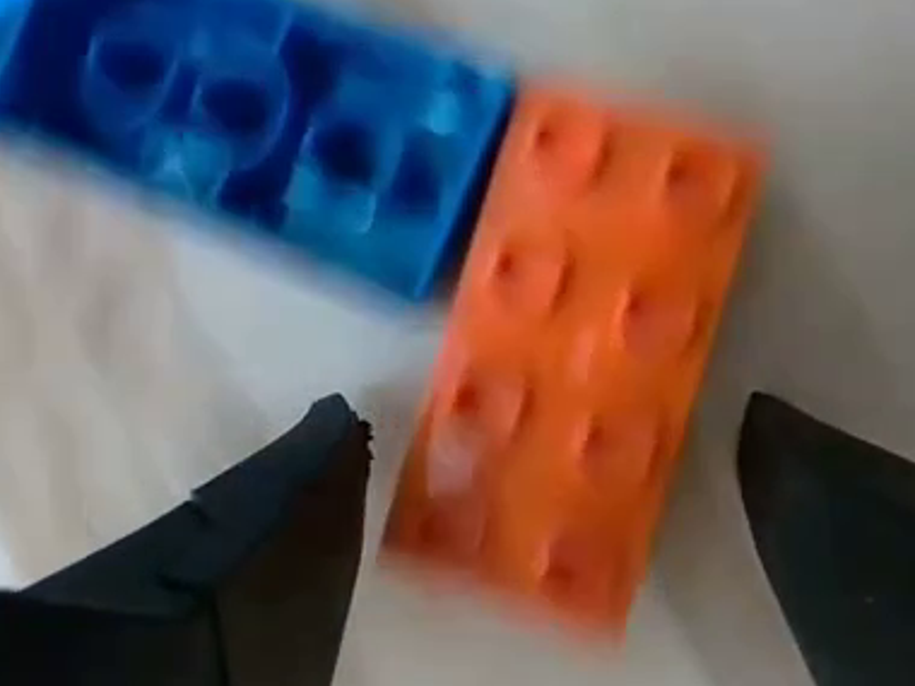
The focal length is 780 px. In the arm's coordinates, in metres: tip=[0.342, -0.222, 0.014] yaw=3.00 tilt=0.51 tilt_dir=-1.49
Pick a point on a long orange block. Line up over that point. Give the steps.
Long orange block: at (603, 258)
Where the gripper would land: (550, 439)
Error right in the image ≈ 0.007 m
Error up in the image ≈ 0.021 m
Image right, in the arm's axes = (cos(yaw), sin(yaw)) = (cos(3.00), sin(3.00)) = (-0.990, 0.141)
Image up, in the arm's axes = (-sin(yaw), cos(yaw)) = (-0.141, -0.990)
Move = error right × image right + error up × image up = 0.007 × (-0.990, 0.141) + 0.021 × (-0.141, -0.990) = (-0.010, -0.020) m
Goal = tip + move = (0.342, -0.222) + (-0.010, -0.020) = (0.332, -0.242) m
Length of the move = √((-0.010)² + (-0.020)²) = 0.022 m
Lined up to begin with (within 0.02 m)? 0.022 ≥ 0.02, so no
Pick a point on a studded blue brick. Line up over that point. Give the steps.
Studded blue brick: at (304, 123)
Where the gripper would land: (550, 439)
Error right in the image ≈ -0.029 m
Error up in the image ≈ 0.039 m
Image right, in the arm's axes = (cos(yaw), sin(yaw)) = (cos(3.00), sin(3.00)) = (-0.990, 0.141)
Image up, in the arm's axes = (-sin(yaw), cos(yaw)) = (-0.141, -0.990)
Move = error right × image right + error up × image up = -0.029 × (-0.990, 0.141) + 0.039 × (-0.141, -0.990) = (0.023, -0.043) m
Goal = tip + move = (0.342, -0.222) + (0.023, -0.043) = (0.365, -0.265) m
Length of the move = √(0.023² + (-0.043)²) = 0.049 m
Lined up to begin with (within 0.02 m)? 0.049 ≥ 0.02, so no
